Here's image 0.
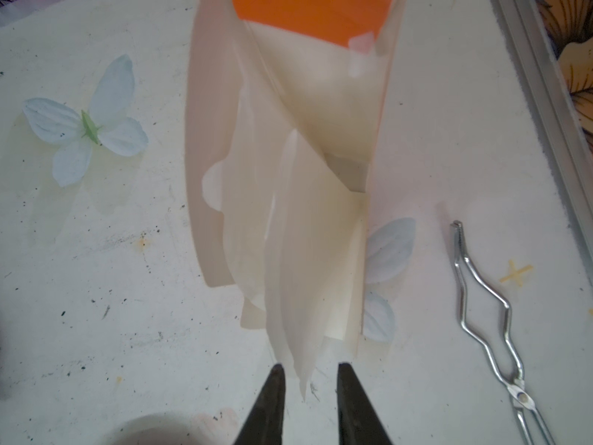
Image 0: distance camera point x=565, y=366 15.6 centimetres.
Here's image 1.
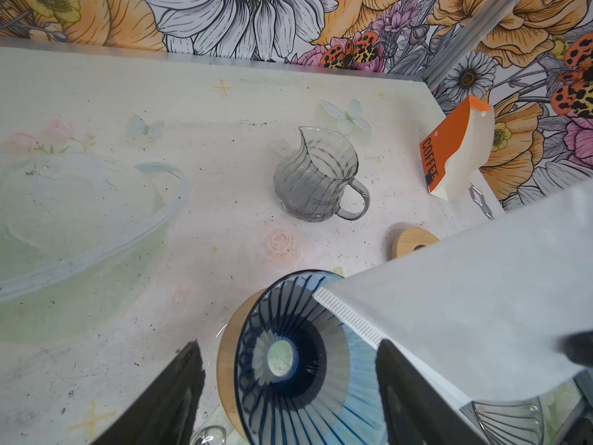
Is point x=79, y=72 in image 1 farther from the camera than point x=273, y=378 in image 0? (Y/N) Y.
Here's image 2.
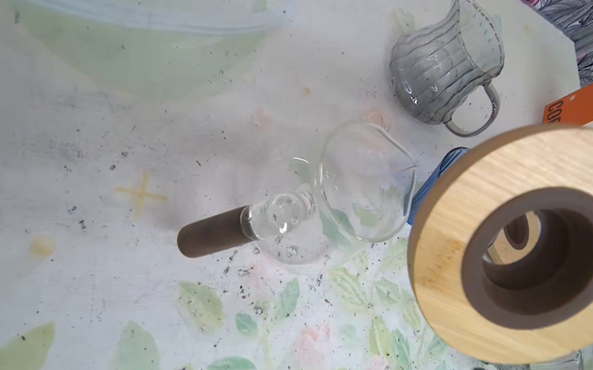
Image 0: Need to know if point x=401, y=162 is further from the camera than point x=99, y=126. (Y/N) N.
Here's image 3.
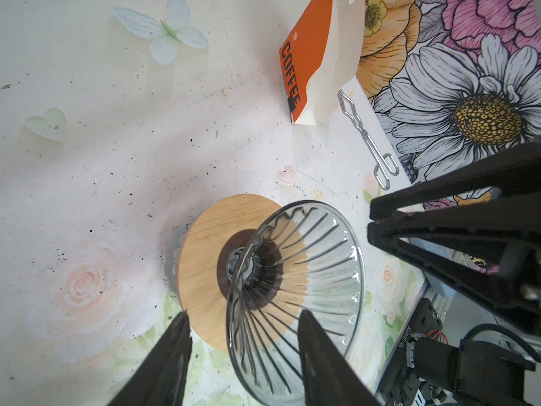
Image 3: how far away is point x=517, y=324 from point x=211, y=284 16.8 centimetres.
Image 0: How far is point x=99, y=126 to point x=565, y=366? 39.5 centimetres.
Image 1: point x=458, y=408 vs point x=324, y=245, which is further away Point x=324, y=245.
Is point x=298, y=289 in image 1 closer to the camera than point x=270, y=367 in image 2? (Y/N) Y.
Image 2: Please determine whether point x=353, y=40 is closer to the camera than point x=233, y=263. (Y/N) N.
